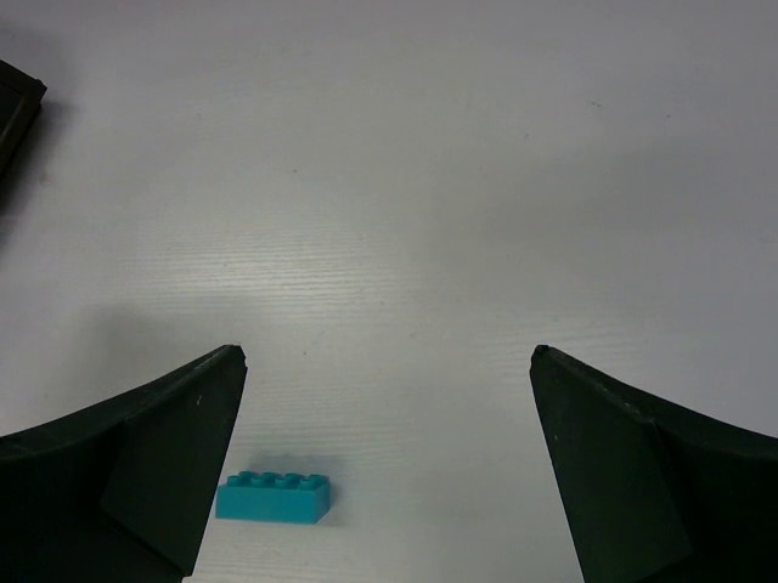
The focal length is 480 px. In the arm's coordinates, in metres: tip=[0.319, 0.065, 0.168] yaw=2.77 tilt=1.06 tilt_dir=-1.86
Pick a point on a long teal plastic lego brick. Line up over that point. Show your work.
Long teal plastic lego brick: at (265, 497)
Where the gripper would land: (428, 372)
Gap right in the picture: about -0.096 m
Gap up in the picture: about -0.073 m
Picture right, in the arm's axes = (cos(yaw), sin(yaw)) = (cos(2.77), sin(2.77)) = (-0.932, 0.363)
Picture up, in the arm's axes = (-sin(yaw), cos(yaw)) = (-0.363, -0.932)
Move = gap right * picture right + gap up * picture up = -0.096 * (-0.932, 0.363) + (-0.073) * (-0.363, -0.932) = (0.116, 0.033) m
Goal = tip + move = (0.319, 0.065) + (0.116, 0.033) = (0.435, 0.098) m
Length of the move = sqrt(0.116^2 + 0.033^2) = 0.121 m
Lined up already (within 0.02 m)? 0.121 >= 0.02, so no
